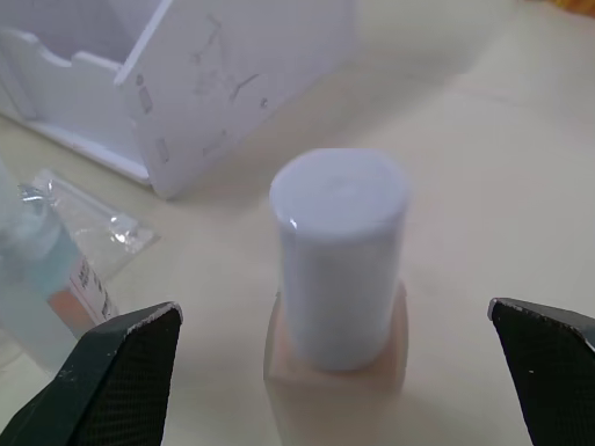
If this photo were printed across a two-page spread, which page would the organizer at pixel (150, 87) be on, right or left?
left
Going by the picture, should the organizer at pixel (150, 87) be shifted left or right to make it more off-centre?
left
